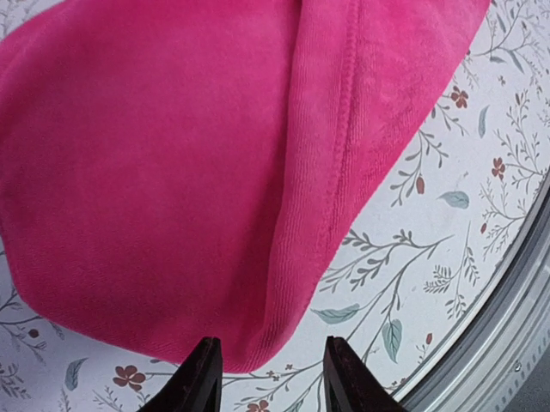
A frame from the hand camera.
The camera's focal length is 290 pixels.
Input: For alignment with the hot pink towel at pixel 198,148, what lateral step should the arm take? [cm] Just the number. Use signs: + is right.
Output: -3.6
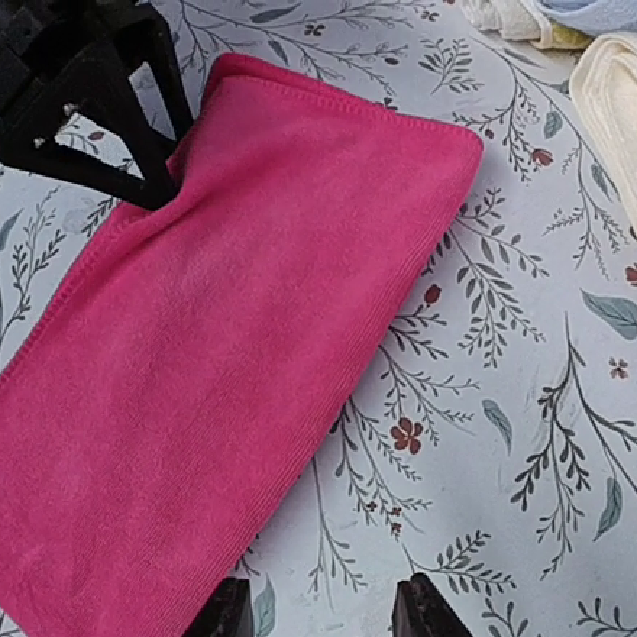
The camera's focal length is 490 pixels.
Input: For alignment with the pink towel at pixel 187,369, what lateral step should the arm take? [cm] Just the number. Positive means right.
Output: -5.5
